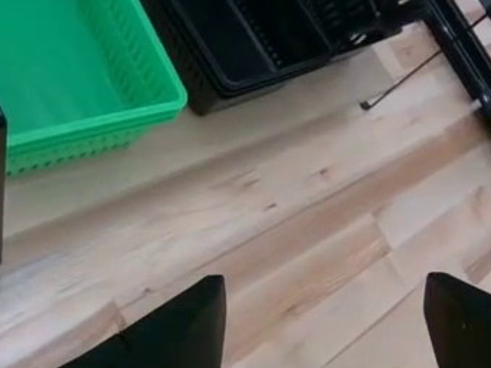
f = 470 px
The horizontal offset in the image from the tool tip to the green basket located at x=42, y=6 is 17.1 centimeters left.
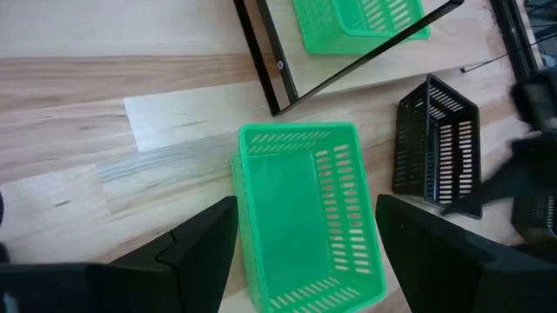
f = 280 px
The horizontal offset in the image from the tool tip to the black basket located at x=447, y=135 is 21.7 centimeters right.
